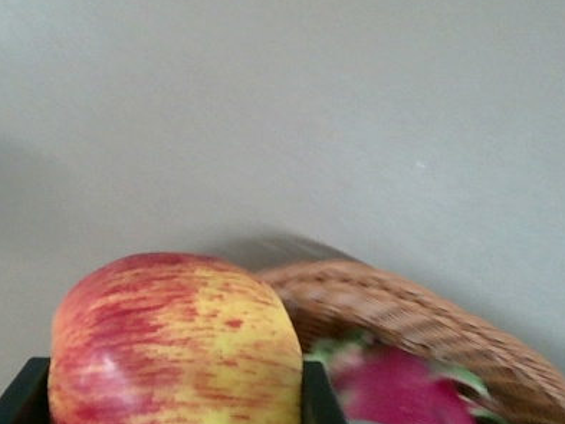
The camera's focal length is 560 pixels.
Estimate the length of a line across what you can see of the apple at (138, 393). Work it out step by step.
Actual span ~ 6.0 cm
Opposite edges: (49, 393), (299, 393)
Apparent span = 299 - 49 = 250 px
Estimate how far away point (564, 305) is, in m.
0.447
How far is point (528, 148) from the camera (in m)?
0.429
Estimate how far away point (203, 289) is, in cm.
13.5
